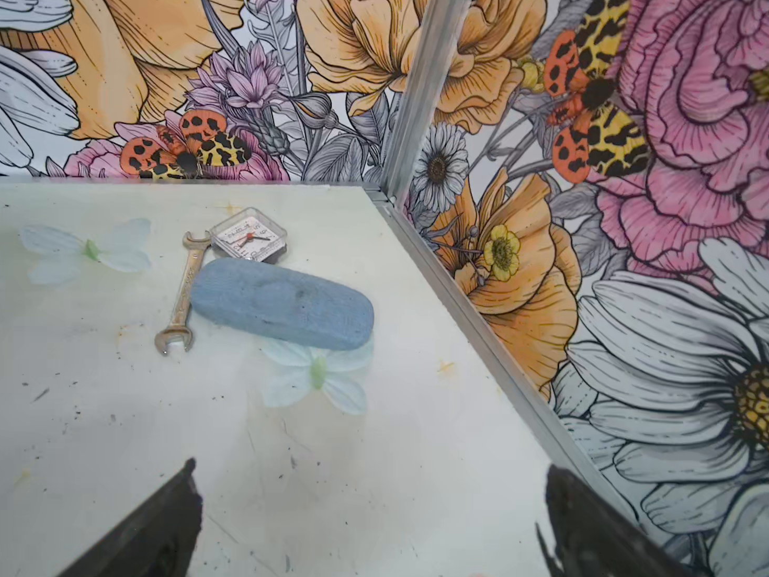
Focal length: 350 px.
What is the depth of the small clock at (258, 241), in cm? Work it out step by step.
Real span ~ 6.7 cm
Edges: (224, 220), (281, 256)
Span in the image = sqrt((281 - 224)**2 + (256 - 220)**2) = 67 px
Distance from the camera = focal length * real span / span in the image = 350 * 6.7 / 67 = 35.0 cm
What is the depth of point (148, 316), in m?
0.298
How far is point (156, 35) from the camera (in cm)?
37.1
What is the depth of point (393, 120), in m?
0.551
